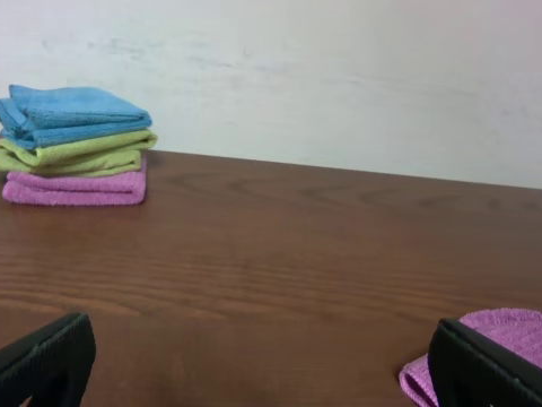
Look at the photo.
(1) How much farther forward along the gripper's axis is the green cloth at (104, 156) than the fingertips (inches)?
Solution: 14.3 inches
(2) I need to center on the green cloth at (104, 156). Shift left or right?
Solution: Left
